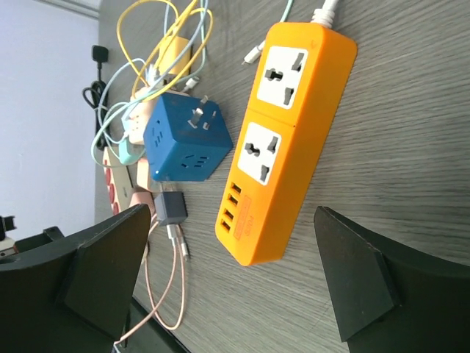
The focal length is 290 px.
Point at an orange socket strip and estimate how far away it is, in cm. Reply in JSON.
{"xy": [307, 59], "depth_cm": 15.7}
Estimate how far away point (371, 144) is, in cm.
15.8
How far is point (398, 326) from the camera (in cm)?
7.4
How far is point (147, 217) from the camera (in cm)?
14.5
